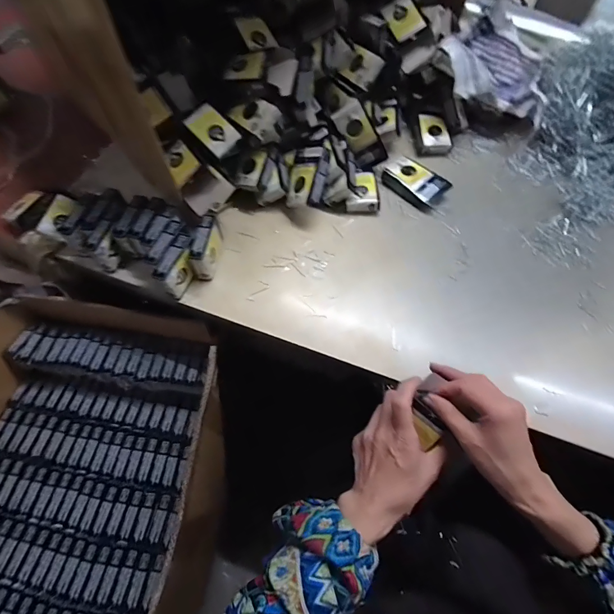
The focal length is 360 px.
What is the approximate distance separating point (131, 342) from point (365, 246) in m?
0.406

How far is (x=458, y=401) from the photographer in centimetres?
36.2

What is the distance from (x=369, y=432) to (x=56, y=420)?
52.7 centimetres

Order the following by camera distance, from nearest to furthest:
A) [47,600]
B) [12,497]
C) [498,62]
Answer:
1. [47,600]
2. [12,497]
3. [498,62]

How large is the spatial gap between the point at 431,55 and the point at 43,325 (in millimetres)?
759

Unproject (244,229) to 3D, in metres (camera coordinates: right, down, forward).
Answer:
(-0.096, -0.118, 0.547)

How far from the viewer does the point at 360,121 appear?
53.6 centimetres

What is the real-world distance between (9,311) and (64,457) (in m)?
0.250

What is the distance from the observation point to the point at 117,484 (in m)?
0.546

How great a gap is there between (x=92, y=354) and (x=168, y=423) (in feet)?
0.537

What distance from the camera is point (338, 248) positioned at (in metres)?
0.524

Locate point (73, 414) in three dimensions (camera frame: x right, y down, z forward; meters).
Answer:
(-0.388, 0.178, 0.594)

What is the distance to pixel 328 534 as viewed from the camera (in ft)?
1.094

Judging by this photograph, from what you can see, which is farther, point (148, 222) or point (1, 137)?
point (1, 137)

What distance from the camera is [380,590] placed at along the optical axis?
1.431 ft

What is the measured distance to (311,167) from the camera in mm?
521

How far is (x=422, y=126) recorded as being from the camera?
0.595 meters

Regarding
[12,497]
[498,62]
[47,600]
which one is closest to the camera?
[47,600]

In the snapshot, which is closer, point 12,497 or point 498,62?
point 12,497

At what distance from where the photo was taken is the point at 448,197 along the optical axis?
0.556m

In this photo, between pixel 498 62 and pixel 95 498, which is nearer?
pixel 95 498

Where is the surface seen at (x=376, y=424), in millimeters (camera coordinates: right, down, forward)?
(74, 125, 380)

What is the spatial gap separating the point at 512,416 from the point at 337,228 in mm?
335
